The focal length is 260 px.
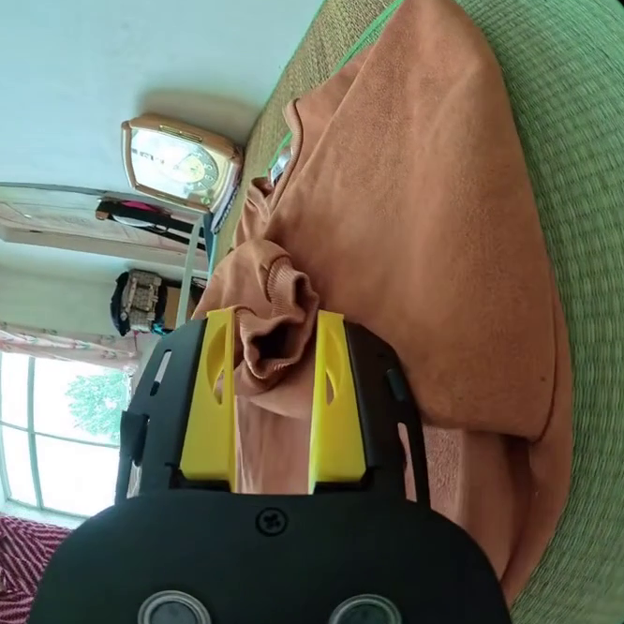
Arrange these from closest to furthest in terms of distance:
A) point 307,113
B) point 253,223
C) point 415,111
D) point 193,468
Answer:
point 193,468
point 415,111
point 307,113
point 253,223

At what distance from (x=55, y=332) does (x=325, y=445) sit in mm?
2870

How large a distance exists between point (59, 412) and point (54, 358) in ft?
2.12

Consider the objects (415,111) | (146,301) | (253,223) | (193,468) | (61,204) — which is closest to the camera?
(193,468)

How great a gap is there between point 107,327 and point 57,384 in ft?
2.92

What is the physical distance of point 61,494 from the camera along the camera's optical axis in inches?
60.51

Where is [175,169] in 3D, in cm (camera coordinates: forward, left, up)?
(67.0, 40.7, 45.5)

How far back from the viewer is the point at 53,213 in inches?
33.09

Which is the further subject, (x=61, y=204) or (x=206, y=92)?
(x=61, y=204)

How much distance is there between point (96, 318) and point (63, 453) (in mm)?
1615

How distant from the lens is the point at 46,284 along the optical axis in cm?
162.7

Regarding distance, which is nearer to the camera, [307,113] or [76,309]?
[307,113]

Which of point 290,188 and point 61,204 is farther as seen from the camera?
point 61,204

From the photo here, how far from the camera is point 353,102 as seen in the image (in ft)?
0.50

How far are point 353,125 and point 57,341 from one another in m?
2.84

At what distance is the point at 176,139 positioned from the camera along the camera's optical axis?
54.5 cm

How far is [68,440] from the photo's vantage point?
5.655 feet

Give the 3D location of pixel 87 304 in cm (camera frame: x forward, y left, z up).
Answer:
(185.4, 208.9, 9.0)

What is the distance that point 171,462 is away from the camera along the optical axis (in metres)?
0.05

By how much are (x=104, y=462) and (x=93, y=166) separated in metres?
2.86

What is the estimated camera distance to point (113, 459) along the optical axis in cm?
193.2

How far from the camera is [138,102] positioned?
1.442 feet

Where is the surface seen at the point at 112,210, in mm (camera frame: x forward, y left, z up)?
(804, 783, 428)
